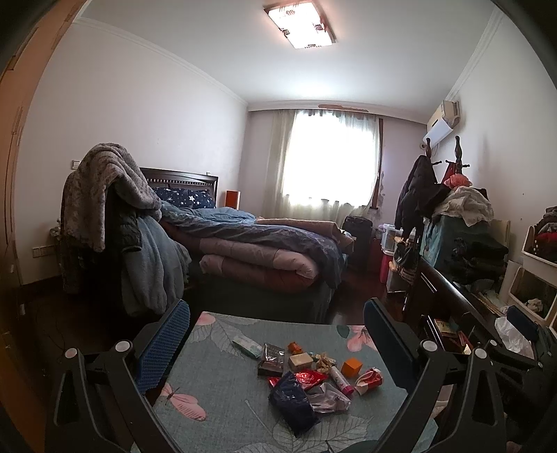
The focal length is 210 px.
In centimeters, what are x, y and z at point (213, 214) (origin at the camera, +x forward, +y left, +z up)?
(228.8, 68.8, 27.6)

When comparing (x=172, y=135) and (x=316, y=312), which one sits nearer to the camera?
(x=316, y=312)

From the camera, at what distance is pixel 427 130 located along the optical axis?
2.54 m

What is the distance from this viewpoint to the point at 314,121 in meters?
3.18

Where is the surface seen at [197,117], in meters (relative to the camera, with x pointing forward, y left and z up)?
(2.518, 1.099, 1.721)

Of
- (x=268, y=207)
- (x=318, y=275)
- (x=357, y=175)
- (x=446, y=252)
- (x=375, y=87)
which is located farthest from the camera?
(x=268, y=207)

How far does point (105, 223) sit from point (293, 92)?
3.41 metres

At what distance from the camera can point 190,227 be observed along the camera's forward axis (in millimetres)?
1088

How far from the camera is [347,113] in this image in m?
2.97

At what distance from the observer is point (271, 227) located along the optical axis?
0.98 meters

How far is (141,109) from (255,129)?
2295 millimetres

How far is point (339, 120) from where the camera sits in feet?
9.96

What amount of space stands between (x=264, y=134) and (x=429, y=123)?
2831 mm

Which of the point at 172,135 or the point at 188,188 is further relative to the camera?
the point at 188,188

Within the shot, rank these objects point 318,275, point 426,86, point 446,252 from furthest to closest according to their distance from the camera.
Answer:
point 426,86 → point 446,252 → point 318,275

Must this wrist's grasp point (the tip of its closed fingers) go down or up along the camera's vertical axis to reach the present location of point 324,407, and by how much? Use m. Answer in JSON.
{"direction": "down", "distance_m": 0.291}

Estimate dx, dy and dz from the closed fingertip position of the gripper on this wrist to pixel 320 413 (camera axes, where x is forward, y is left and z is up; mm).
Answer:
(183, -90, -312)

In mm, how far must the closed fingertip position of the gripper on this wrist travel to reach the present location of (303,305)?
762

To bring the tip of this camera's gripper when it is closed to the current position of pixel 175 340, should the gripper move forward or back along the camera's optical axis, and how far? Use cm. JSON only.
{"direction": "back", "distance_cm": 4.1}

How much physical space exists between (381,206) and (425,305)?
2286 mm

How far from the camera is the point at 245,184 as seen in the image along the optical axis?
379.0cm

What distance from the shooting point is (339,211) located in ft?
10.73

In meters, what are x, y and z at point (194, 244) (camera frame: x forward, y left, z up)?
(1.054, 0.420, -0.028)

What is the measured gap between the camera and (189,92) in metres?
2.22

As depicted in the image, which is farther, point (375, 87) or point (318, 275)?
point (375, 87)

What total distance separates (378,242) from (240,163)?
9.033ft

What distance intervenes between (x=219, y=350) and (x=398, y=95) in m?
3.37
